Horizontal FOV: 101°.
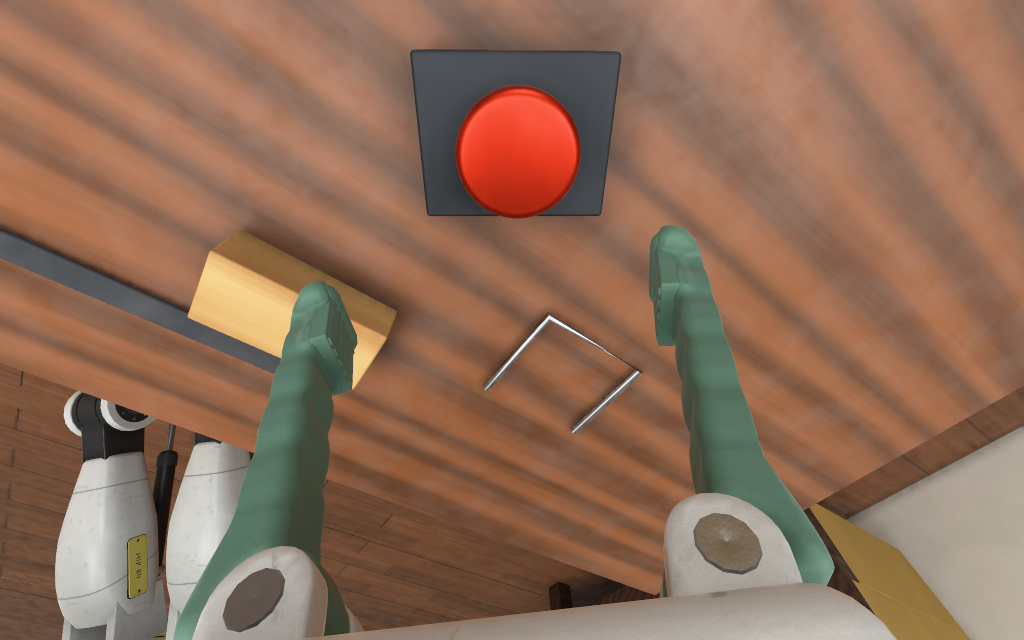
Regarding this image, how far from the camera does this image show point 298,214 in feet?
0.939

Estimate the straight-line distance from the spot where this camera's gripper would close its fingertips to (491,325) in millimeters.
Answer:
165

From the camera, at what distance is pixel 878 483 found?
1770 millimetres

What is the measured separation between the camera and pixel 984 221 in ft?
0.992

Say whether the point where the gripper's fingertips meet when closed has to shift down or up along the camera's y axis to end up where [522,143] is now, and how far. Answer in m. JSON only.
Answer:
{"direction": "up", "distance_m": 0.063}

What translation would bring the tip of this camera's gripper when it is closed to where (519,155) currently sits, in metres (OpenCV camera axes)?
(0.010, -0.058, 0.008)

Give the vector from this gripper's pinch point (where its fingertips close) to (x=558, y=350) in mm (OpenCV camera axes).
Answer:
(46, 39, 180)

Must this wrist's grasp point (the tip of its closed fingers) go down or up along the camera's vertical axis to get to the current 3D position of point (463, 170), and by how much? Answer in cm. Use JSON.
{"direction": "up", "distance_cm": 5.3}

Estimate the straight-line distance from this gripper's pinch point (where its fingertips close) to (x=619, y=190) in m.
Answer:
0.152

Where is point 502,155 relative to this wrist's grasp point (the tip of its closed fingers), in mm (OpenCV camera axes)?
(3, -58, 8)

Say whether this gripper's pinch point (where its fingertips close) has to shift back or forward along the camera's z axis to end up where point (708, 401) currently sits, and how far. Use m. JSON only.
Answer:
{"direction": "back", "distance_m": 0.083}

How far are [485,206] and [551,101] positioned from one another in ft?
0.171

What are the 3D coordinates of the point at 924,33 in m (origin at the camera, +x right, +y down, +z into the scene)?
(0.234, -0.163, 0.239)

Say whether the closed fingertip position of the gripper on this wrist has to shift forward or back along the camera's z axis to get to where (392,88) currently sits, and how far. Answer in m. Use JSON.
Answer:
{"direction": "forward", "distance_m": 0.071}

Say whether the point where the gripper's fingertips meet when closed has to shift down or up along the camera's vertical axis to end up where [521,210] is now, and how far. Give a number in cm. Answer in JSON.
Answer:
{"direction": "up", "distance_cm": 3.8}

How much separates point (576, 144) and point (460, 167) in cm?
5.2

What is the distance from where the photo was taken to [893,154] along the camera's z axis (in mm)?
275

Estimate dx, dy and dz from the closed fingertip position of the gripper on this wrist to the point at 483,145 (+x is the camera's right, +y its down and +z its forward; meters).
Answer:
(-0.006, -0.062, 0.005)

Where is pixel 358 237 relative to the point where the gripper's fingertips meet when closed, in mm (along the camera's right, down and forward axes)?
(-101, -45, 120)

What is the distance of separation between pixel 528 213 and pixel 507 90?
2.05 inches
